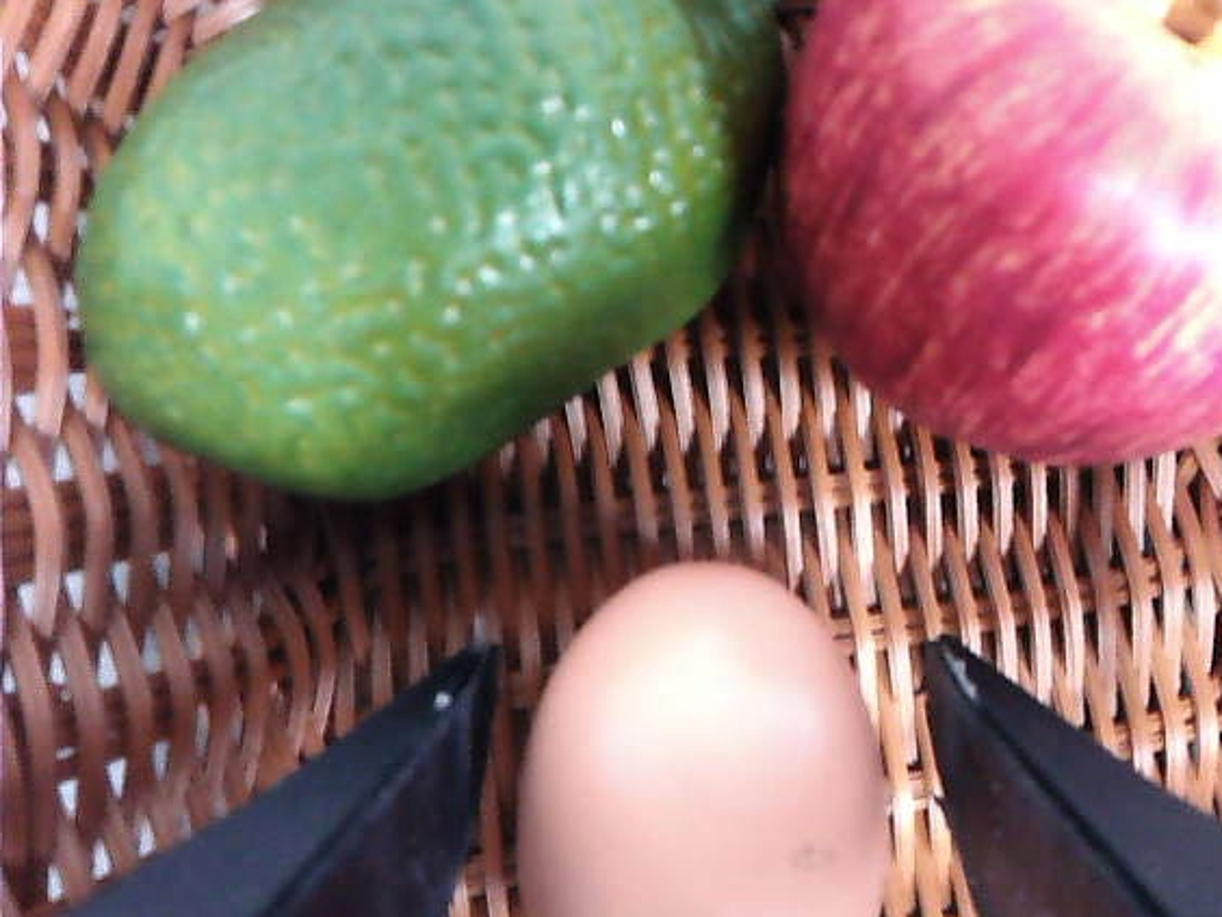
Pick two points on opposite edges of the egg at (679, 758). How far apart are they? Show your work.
Real span ≈ 4.0 cm
Endpoints: (525, 758), (880, 758)
Span in the image = 880 - 525 = 355 px
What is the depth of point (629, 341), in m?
0.114
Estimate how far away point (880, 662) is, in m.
0.144
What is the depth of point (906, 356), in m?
0.102
